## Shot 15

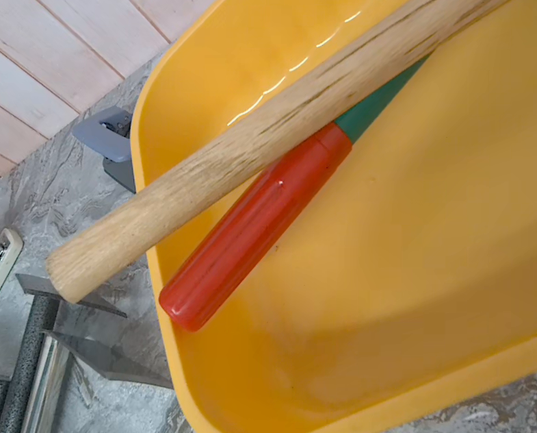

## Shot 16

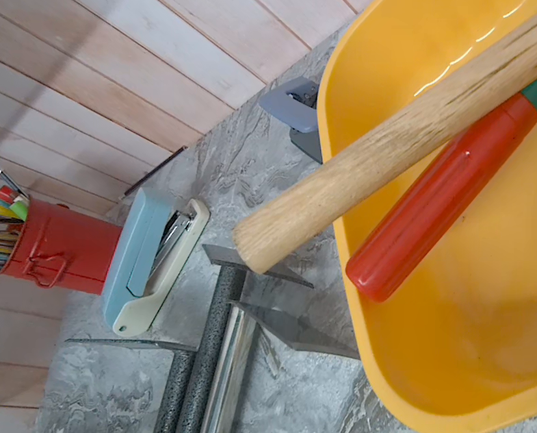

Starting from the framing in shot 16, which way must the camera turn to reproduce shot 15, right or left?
right
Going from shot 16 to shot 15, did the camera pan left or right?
right
